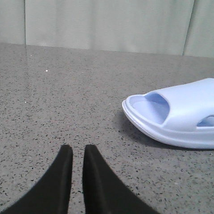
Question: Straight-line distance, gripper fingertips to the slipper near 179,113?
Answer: 166mm

